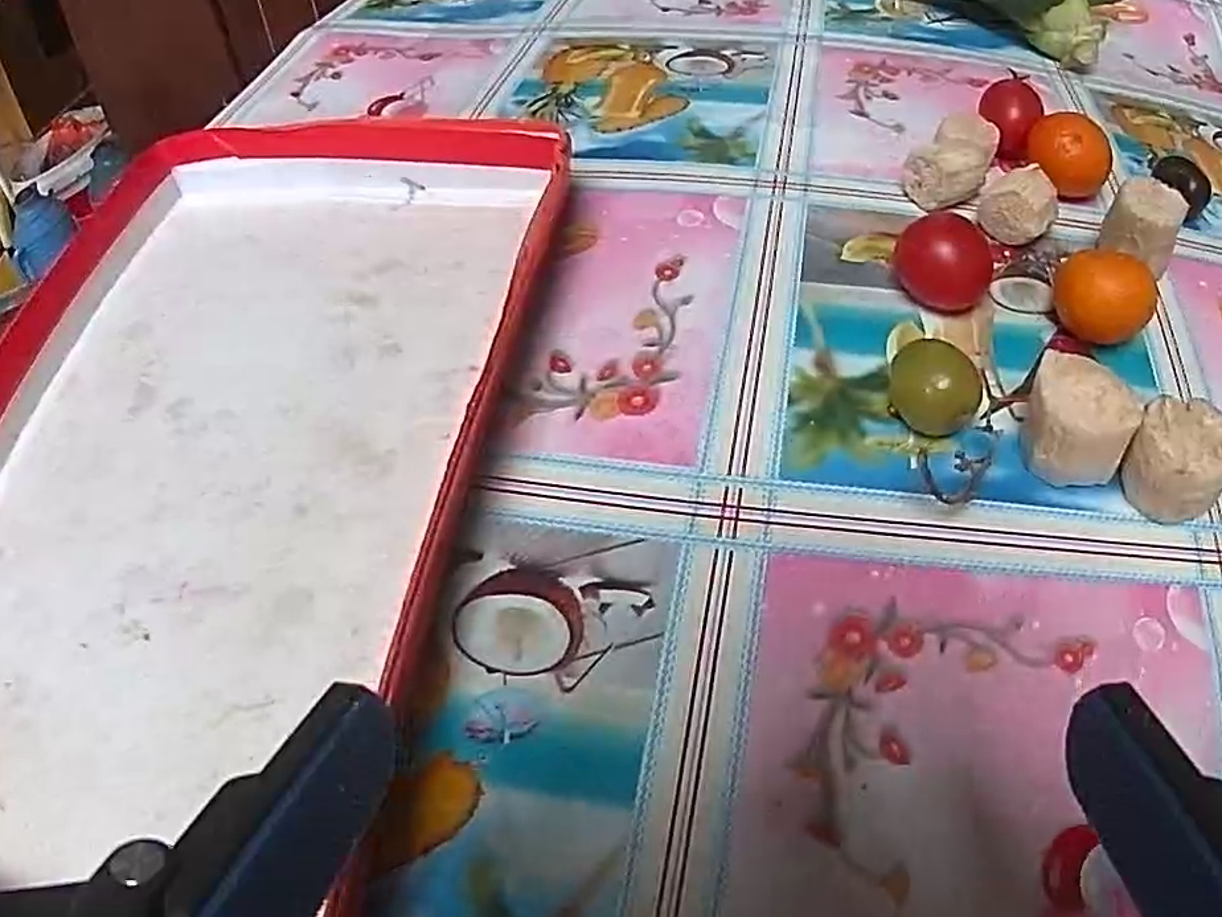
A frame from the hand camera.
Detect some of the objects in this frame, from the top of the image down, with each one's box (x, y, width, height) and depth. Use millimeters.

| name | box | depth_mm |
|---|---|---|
| red tomato | [977, 74, 69, 86] | 296 |
| orange fruit | [1025, 112, 87, 88] | 277 |
| beige cylindrical chunk | [931, 112, 69, 53] | 294 |
| beige cylindrical chunk | [901, 142, 88, 70] | 276 |
| beige cylindrical chunk | [976, 167, 82, 79] | 266 |
| beige cylindrical chunk | [1096, 176, 92, 101] | 245 |
| red tomato | [891, 210, 102, 102] | 240 |
| orange fruit | [1051, 249, 106, 96] | 229 |
| green tomato | [887, 337, 97, 101] | 212 |
| beige cylindrical chunk | [1021, 351, 124, 135] | 196 |

